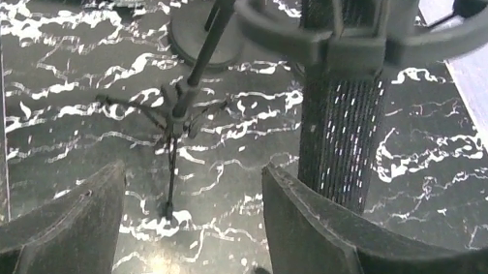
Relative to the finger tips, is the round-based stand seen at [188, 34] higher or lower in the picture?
higher
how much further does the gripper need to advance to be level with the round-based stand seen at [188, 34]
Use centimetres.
36.2 centimeters
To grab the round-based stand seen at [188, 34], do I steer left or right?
left
